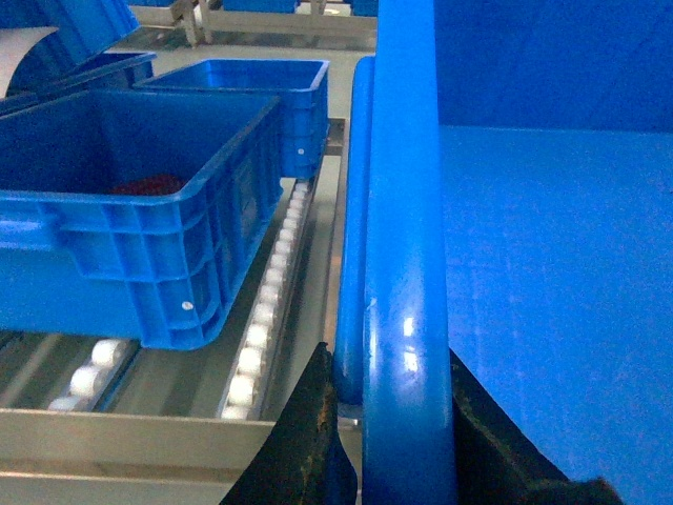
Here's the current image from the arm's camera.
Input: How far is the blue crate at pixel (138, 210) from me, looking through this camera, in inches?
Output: 12.9
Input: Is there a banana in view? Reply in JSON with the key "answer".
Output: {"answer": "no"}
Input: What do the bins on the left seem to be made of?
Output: They seem to be made of blue plastic.
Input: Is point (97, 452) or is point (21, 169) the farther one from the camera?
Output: point (21, 169)
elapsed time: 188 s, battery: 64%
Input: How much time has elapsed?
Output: 188 s
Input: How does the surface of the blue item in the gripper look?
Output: It looks smooth and shiny, with bright highlights.
